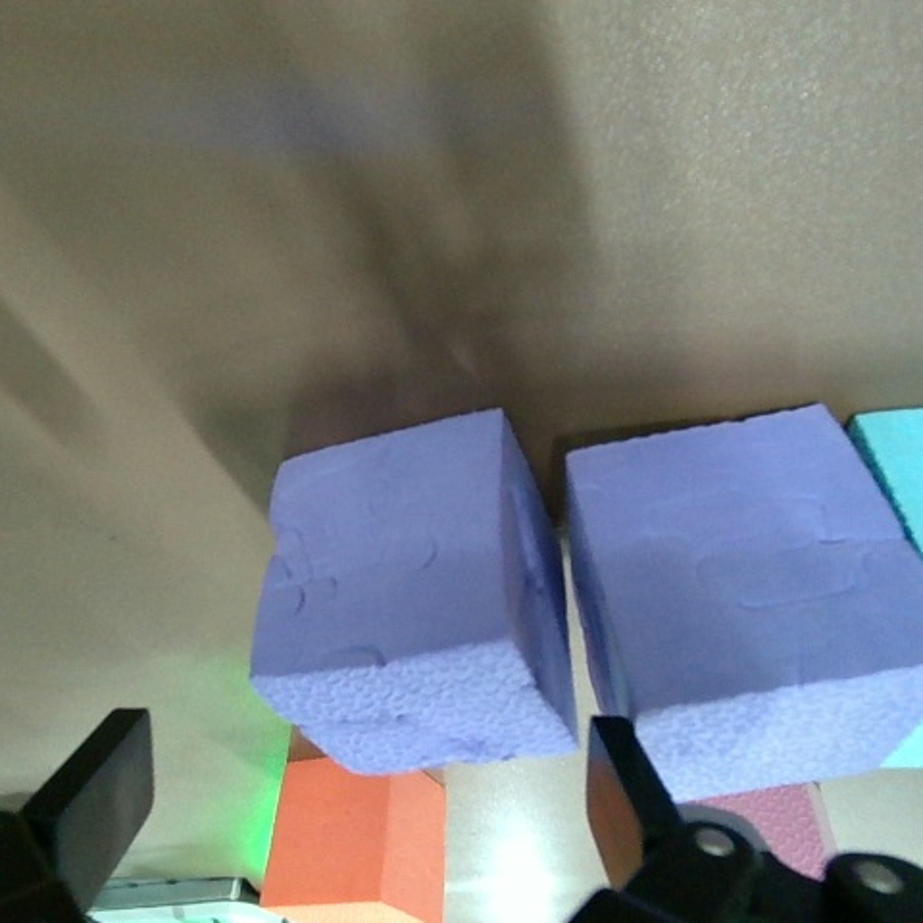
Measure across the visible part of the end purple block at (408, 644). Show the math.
True size: about 7.9 cm
Endpoints: (383, 435), (424, 769)
Size in pixels = sqrt((424 - 383)^2 + (769 - 435)^2) = 337 px
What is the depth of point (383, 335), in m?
0.157
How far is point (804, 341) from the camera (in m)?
0.153
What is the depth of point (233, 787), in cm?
37.3
